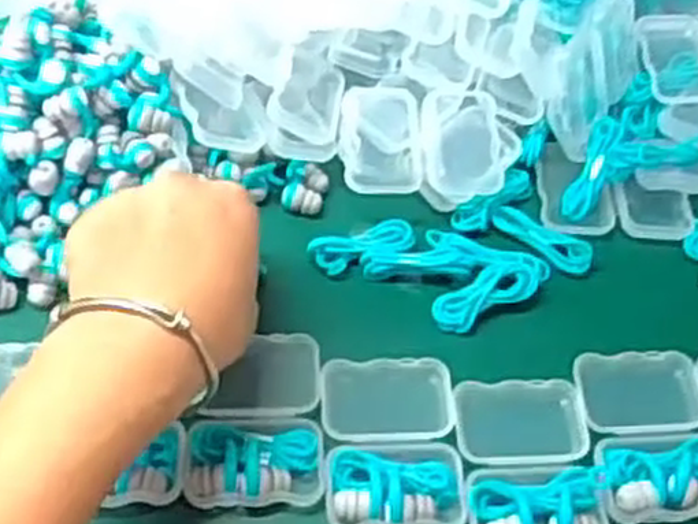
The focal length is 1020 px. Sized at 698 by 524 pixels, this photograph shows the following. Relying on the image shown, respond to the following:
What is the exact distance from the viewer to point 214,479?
0.404 m

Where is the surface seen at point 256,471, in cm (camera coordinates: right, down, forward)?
(-3.6, 8.2, 40.5)

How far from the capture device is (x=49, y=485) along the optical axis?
31.1 centimetres

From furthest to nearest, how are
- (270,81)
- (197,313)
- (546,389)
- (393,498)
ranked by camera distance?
(270,81) → (546,389) → (393,498) → (197,313)

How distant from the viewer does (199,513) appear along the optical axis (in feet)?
1.340

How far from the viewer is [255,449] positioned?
41.0 centimetres

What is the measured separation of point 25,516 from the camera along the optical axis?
12.01 inches

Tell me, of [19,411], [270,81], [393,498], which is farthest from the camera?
[270,81]

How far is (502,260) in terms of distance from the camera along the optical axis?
47.7 centimetres

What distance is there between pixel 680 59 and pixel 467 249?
0.589ft

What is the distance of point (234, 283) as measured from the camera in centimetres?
37.7

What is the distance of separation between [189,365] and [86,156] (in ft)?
0.507

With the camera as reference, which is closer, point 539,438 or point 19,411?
point 19,411

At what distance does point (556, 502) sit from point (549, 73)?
0.723ft

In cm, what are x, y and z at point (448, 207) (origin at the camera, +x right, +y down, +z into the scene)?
(4.8, -2.7, 49.6)

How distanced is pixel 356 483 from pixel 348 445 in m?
0.017

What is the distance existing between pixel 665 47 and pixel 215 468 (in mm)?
338

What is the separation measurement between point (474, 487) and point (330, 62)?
233 mm

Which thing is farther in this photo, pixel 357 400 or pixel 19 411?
pixel 357 400

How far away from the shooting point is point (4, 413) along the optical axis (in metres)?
0.326

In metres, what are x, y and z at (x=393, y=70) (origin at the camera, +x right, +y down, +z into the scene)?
(0.023, -0.099, 0.521)

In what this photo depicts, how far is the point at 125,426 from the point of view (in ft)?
1.081
